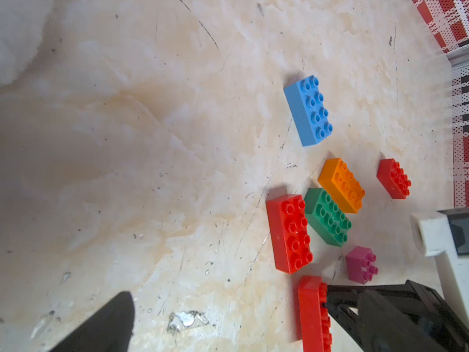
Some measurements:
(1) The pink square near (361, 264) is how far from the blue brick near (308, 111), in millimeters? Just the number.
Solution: 187
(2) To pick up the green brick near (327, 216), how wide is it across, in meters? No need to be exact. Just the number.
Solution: 0.04
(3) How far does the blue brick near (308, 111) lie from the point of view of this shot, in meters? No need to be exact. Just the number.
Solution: 0.24
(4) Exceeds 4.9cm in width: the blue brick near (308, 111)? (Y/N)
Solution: N
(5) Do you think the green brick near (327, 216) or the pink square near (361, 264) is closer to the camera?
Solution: green brick
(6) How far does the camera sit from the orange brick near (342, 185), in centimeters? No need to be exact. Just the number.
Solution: 27
